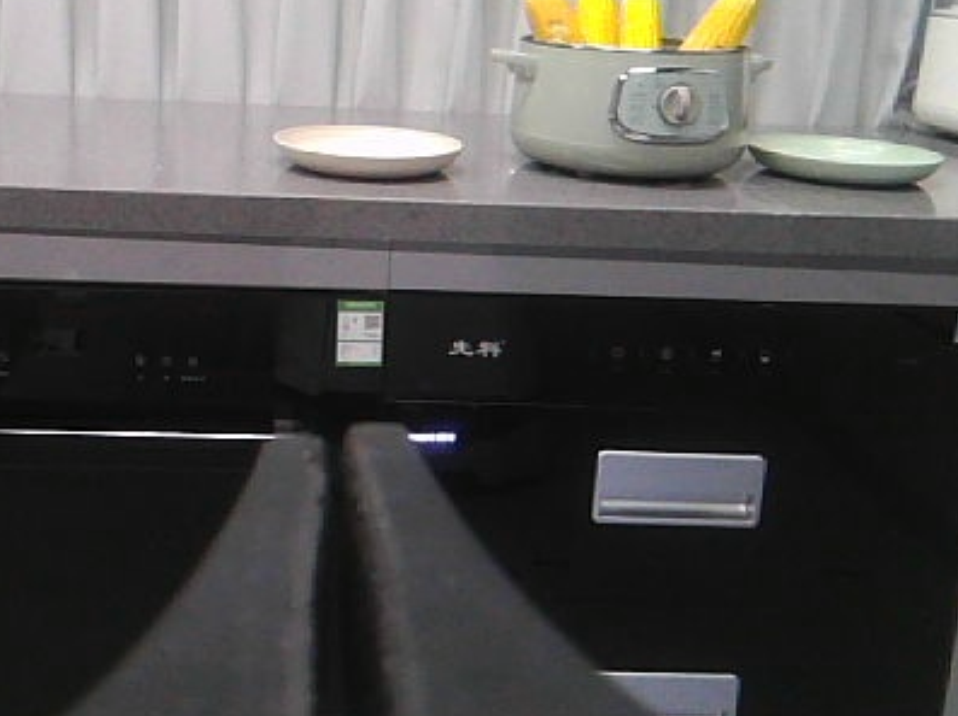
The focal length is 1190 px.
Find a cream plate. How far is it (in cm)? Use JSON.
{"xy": [339, 150], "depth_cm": 122.2}
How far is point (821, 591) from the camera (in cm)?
118.3
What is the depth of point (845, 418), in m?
1.14
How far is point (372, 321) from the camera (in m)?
1.10
